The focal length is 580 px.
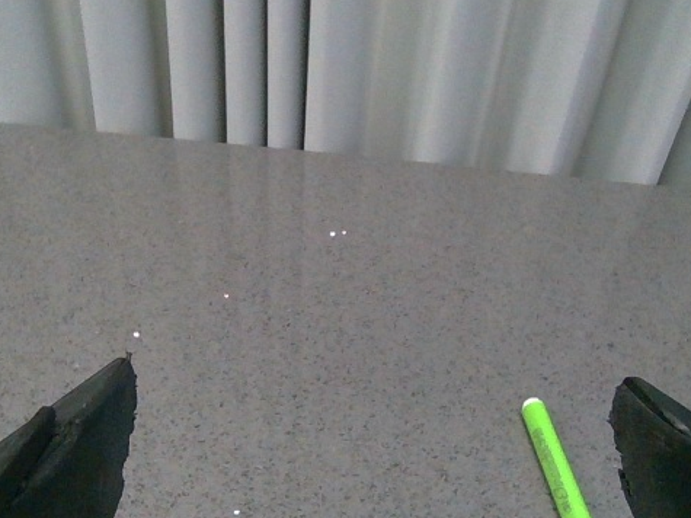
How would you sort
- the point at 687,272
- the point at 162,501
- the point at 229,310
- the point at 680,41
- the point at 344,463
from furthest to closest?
1. the point at 680,41
2. the point at 687,272
3. the point at 229,310
4. the point at 344,463
5. the point at 162,501

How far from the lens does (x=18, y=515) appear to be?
0.215 feet

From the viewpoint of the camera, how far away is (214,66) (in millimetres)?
685

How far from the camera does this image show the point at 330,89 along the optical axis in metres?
0.69

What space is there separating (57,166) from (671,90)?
70.4 centimetres

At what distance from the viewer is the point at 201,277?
19.29 inches

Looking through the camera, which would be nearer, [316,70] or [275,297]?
[275,297]

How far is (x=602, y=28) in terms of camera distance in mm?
637

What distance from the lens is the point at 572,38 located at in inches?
25.21

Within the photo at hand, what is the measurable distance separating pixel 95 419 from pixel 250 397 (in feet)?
1.01

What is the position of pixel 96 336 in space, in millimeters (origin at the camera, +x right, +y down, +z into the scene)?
(-183, 57, 417)

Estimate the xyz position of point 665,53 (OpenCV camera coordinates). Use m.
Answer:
(0.350, -0.226, 0.649)

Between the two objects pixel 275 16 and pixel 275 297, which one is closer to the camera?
pixel 275 297

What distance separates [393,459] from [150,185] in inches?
16.67

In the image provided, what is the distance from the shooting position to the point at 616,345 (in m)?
0.45

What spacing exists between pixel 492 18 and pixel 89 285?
51.3 centimetres

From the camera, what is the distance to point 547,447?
1.145ft

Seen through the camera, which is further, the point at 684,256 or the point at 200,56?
the point at 200,56

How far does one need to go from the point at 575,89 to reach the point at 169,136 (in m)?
0.50

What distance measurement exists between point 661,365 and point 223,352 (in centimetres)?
32.0

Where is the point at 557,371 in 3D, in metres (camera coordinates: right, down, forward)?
(0.152, 0.081, 0.422)

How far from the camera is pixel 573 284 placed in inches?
20.44

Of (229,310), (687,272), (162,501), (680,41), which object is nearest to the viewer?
(162,501)
